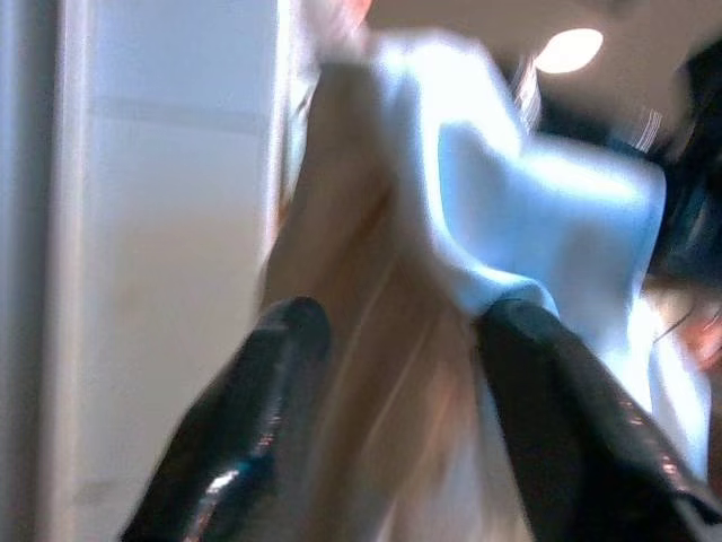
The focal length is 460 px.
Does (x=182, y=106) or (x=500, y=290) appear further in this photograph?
(x=182, y=106)

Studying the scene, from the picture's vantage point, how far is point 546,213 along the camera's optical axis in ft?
0.346

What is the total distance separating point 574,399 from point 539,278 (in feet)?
0.146

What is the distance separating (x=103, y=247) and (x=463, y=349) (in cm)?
32.8

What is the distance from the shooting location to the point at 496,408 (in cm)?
8.8

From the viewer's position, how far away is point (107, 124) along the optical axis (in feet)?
1.101

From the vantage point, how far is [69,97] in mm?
325

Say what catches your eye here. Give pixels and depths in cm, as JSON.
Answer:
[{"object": "garment", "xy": [542, 225], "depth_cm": 10.6}]

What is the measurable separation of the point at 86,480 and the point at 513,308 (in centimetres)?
40.0

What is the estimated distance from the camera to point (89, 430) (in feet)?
1.166

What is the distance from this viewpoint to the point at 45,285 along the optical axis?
12.82 inches

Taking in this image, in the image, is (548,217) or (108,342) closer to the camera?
(548,217)

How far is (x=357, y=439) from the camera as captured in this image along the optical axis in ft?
0.356

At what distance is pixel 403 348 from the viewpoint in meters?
0.107

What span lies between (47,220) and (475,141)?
33.0 cm

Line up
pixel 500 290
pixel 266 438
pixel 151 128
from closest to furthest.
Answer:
pixel 266 438 → pixel 500 290 → pixel 151 128

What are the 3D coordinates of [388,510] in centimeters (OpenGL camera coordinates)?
(0.5, -5.6, -10.7)

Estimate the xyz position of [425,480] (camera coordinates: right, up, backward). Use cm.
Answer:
(1.4, -4.9, -10.7)
